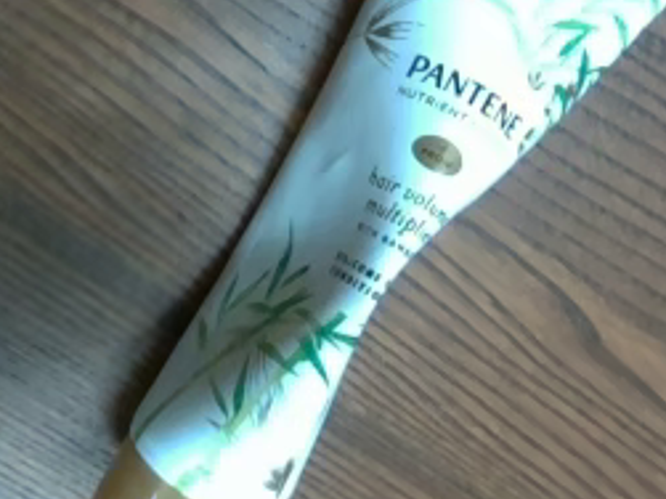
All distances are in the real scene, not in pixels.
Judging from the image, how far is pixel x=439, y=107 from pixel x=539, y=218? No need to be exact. 7 cm
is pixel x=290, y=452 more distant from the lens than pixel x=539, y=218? No
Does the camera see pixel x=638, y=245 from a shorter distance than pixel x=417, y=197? No
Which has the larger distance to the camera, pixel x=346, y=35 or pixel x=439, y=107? Pixel x=346, y=35
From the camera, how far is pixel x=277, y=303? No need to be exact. 22 cm
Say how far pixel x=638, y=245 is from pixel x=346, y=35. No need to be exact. 11 cm
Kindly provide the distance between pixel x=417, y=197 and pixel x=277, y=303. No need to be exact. 4 cm
